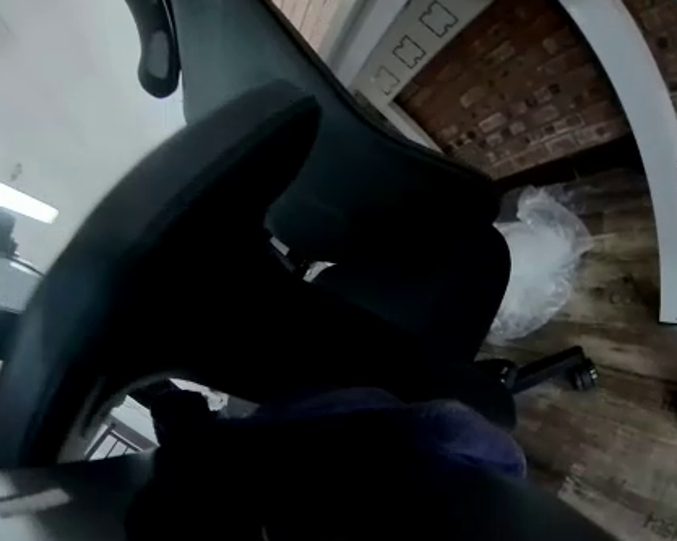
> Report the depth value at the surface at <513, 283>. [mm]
633
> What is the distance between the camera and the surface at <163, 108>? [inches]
61.5
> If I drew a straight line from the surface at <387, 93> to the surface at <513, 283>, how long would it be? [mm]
704
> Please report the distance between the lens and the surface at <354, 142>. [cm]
25.0
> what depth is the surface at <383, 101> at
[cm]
80.8
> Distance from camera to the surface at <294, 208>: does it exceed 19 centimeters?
Yes.
